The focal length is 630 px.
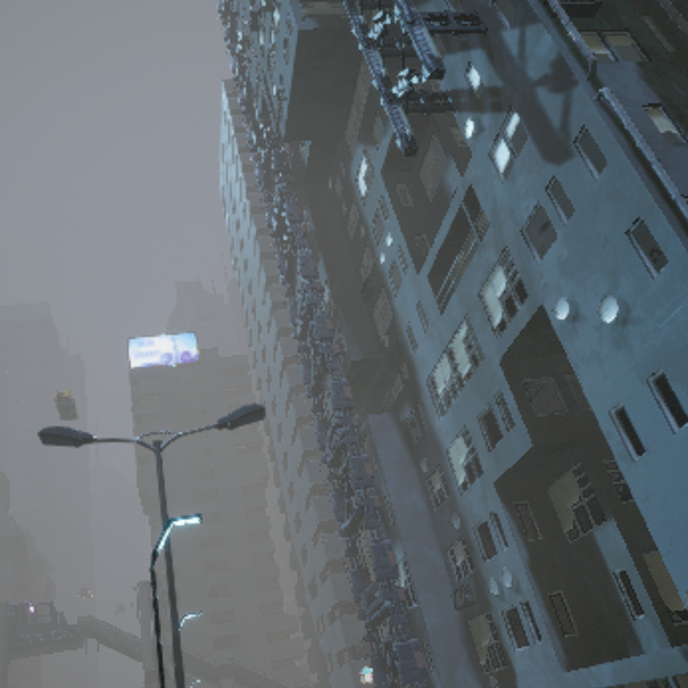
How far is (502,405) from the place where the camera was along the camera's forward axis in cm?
2132

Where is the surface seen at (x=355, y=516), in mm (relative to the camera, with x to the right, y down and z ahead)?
(415, 8047, 28923)

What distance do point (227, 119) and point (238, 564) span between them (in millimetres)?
52487

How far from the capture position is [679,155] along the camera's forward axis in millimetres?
15707

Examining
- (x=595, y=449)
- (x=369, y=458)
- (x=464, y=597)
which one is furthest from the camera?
(x=369, y=458)

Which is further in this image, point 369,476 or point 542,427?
point 369,476

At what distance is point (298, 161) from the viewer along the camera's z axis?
37928 mm

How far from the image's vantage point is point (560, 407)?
20.7 m

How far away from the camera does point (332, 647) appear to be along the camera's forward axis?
4716 cm

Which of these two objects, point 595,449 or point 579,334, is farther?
point 595,449

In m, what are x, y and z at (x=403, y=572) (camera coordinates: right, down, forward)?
(2.40, 9.79, 26.75)

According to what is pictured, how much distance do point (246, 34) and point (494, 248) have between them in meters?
28.8

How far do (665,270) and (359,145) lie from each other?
20288mm

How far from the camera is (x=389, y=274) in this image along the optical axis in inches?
1175

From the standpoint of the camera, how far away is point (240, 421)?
78.5 ft

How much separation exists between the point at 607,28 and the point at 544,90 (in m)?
2.26

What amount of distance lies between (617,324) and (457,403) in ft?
29.2

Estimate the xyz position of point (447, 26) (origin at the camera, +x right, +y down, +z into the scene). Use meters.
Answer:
(2.85, -9.23, 20.17)

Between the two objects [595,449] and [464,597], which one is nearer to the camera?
[595,449]

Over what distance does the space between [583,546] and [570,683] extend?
13.0 feet

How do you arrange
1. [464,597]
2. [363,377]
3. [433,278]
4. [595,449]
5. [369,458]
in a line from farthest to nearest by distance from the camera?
1. [363,377]
2. [369,458]
3. [433,278]
4. [464,597]
5. [595,449]

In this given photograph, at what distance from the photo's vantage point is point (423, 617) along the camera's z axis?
24780 mm

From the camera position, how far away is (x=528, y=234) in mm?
19330
